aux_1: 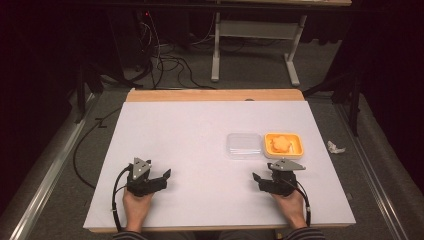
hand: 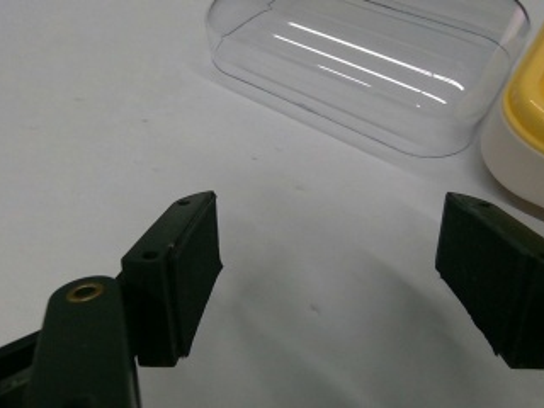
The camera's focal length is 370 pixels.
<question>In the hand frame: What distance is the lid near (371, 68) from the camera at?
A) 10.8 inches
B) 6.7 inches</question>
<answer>B</answer>
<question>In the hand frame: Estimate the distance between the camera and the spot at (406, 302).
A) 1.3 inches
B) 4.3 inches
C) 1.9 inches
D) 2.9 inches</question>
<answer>B</answer>
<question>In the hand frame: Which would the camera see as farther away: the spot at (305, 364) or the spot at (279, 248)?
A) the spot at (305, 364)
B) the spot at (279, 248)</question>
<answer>B</answer>
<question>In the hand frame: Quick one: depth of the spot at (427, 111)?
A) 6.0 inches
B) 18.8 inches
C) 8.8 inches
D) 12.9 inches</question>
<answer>A</answer>
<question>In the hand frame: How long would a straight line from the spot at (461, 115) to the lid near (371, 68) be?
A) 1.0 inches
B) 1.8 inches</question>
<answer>B</answer>
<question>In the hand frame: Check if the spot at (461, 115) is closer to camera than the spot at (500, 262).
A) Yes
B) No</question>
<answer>B</answer>
